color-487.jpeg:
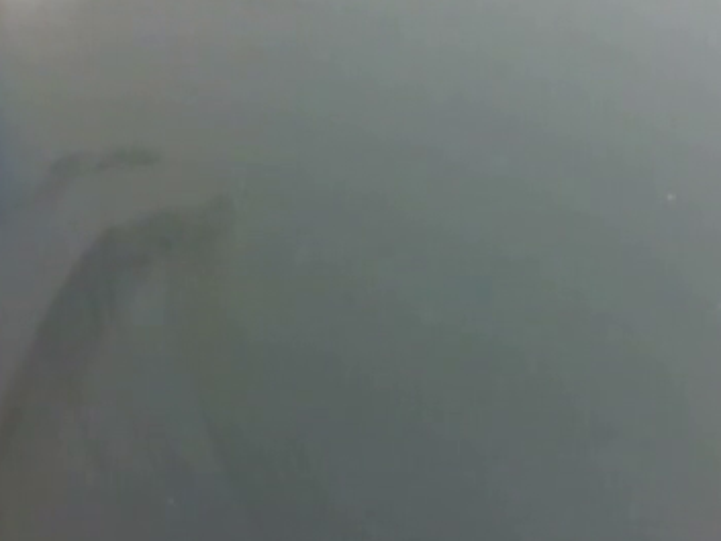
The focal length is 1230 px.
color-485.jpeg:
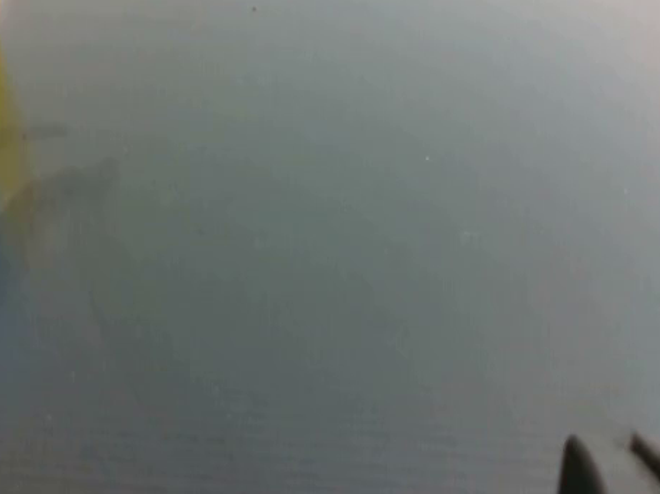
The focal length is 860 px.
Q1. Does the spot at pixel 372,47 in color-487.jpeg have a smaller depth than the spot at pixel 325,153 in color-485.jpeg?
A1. No.

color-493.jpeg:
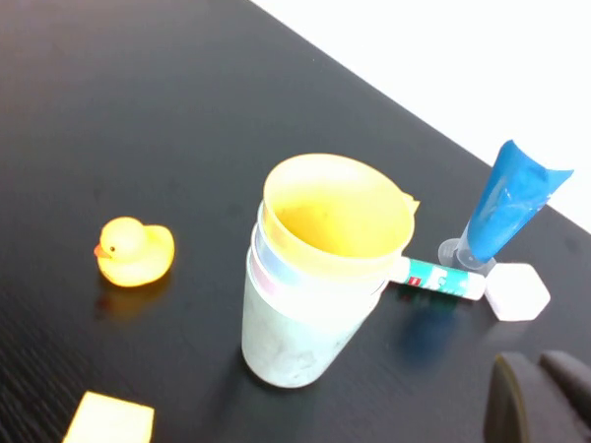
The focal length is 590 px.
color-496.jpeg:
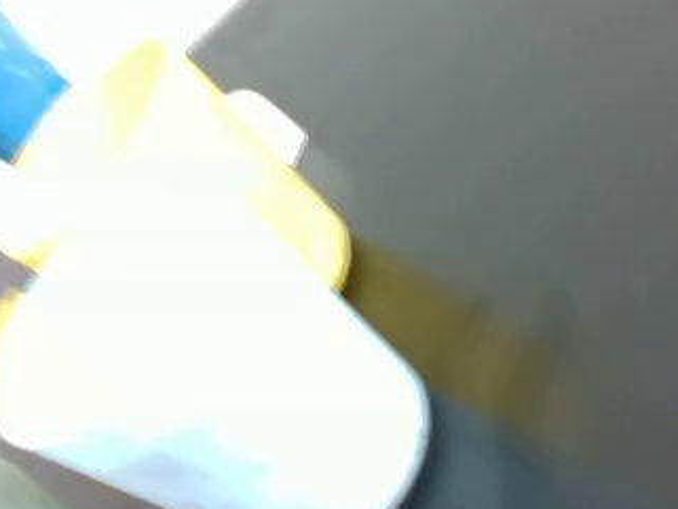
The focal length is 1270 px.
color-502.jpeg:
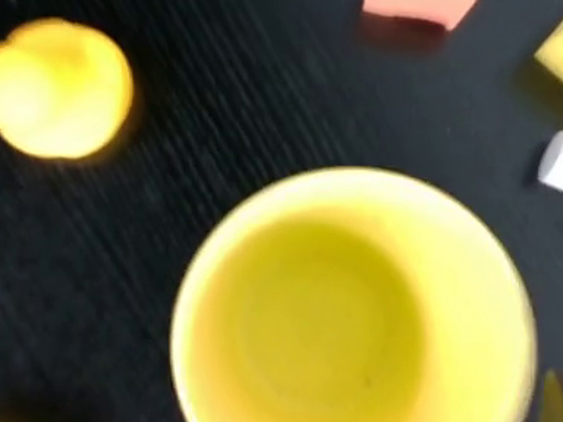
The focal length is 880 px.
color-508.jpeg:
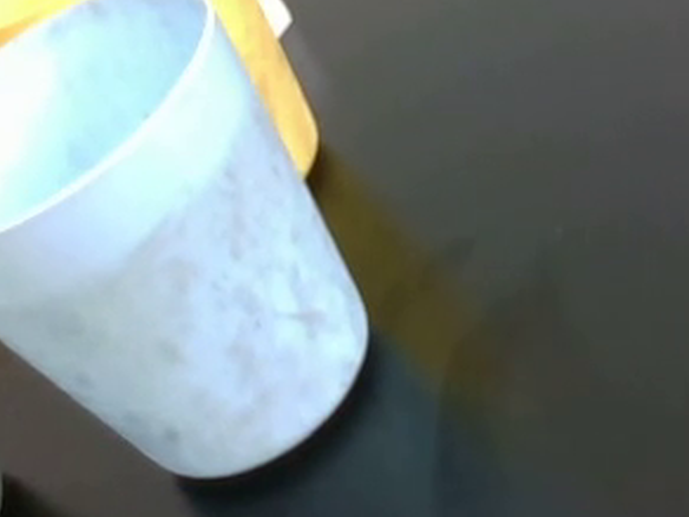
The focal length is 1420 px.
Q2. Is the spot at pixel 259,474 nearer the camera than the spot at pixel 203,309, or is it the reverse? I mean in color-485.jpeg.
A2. The spot at pixel 259,474.

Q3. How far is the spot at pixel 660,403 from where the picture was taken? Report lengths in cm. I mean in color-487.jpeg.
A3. 22.3 cm.

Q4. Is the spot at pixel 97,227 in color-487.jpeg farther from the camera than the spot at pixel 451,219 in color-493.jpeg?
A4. No.

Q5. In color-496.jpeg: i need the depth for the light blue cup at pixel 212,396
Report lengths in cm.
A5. 24.5 cm.

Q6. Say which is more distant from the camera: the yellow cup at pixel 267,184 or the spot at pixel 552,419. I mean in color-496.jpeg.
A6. The yellow cup at pixel 267,184.

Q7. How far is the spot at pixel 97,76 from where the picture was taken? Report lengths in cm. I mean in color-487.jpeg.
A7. 29.0 cm.

